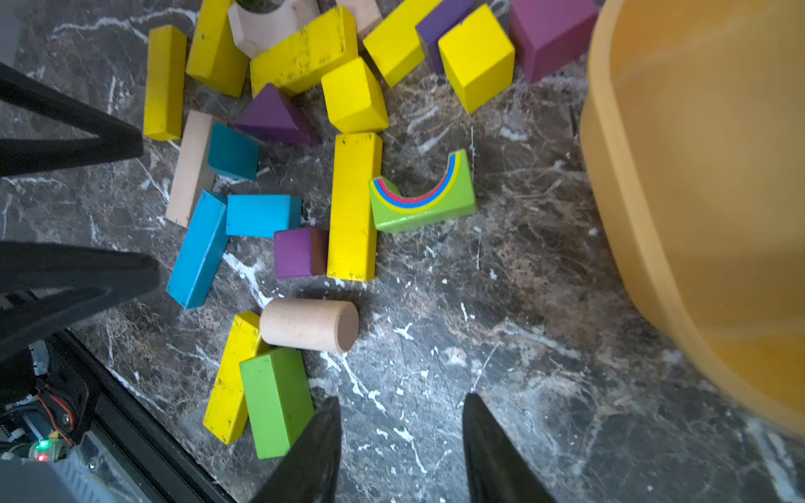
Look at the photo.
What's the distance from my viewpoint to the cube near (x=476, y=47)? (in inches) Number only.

5.8

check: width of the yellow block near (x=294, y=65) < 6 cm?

Yep

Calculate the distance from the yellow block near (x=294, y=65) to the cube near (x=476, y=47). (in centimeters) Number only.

12.5

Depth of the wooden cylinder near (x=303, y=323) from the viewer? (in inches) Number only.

7.0

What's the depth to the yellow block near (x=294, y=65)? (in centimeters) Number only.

19.6

